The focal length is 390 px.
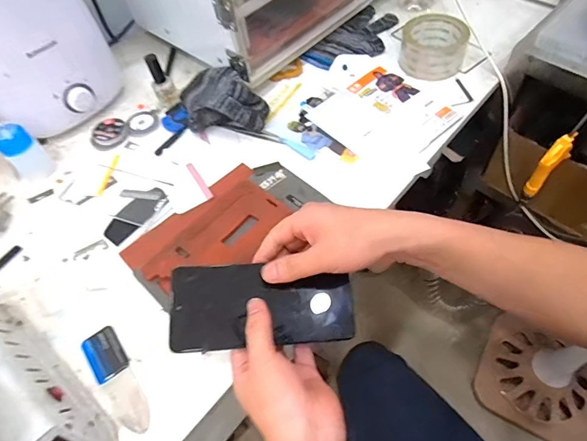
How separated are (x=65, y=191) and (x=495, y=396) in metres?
1.051

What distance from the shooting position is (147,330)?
426 millimetres

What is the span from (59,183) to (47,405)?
323mm

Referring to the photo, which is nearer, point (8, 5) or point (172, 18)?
point (8, 5)

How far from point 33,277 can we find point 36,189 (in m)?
0.140

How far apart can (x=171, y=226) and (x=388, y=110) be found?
34.1 cm

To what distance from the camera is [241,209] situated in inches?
19.09

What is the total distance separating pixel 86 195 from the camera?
0.541 meters

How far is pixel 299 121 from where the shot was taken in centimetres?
57.1

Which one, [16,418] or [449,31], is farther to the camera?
[449,31]

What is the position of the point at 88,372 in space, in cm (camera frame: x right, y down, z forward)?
(-20.9, 15.6, 40.9)

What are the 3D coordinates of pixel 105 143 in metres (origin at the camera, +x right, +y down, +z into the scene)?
(-0.269, -0.110, 0.584)

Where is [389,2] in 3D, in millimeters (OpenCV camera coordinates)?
(183, -411, 735)

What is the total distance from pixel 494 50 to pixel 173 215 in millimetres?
565

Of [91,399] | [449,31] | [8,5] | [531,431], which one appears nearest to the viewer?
[91,399]

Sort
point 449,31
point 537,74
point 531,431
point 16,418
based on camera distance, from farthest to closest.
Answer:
point 531,431
point 449,31
point 537,74
point 16,418

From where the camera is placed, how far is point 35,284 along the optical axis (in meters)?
0.475

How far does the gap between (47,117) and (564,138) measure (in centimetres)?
72.8

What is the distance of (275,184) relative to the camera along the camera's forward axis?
50.8cm

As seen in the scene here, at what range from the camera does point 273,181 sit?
20.09 inches

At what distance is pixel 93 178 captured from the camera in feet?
1.834

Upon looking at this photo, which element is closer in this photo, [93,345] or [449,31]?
[93,345]

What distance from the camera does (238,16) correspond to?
0.516 meters
